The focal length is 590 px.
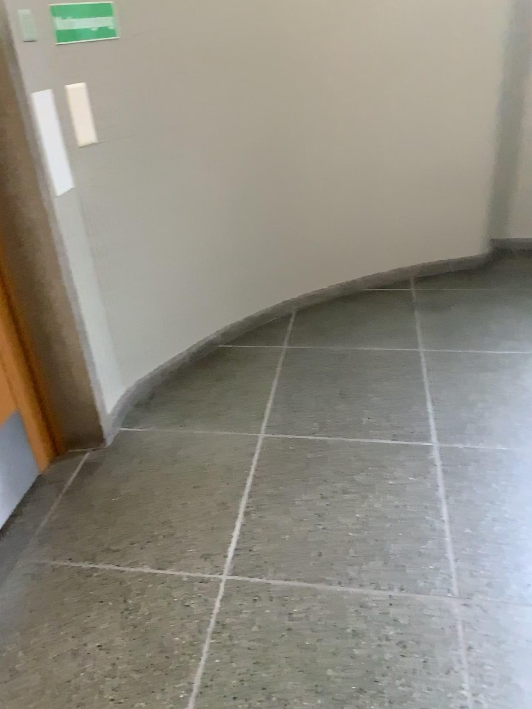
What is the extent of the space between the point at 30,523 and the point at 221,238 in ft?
5.11

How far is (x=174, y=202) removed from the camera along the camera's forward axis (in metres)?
2.62

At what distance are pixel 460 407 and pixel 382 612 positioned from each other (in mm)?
1072

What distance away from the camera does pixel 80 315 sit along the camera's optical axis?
7.04ft

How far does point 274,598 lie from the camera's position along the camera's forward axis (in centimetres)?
170

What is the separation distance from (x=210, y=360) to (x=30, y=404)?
38.4 inches

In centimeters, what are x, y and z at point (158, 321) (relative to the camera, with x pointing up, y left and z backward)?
(12, 50, -273)

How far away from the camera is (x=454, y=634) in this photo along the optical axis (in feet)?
5.13

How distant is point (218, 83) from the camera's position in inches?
102

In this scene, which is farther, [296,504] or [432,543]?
[296,504]

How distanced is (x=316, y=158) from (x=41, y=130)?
1553 millimetres

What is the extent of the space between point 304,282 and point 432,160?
3.30 feet

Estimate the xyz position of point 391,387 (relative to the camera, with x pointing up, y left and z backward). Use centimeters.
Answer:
(-18, -56, -260)

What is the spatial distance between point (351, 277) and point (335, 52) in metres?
1.22

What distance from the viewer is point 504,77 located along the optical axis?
3.45 m

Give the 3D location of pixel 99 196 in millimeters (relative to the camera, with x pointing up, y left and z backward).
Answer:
(583, 641, -2281)

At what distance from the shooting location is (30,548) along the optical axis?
1.93m

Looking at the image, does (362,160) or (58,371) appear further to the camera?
(362,160)

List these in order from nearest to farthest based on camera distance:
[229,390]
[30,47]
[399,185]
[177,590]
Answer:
1. [177,590]
2. [30,47]
3. [229,390]
4. [399,185]

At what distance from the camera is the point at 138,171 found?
2.41m

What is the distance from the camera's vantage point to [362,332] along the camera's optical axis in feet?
10.1

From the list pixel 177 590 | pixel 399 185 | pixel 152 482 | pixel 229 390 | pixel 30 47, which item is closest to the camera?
pixel 177 590
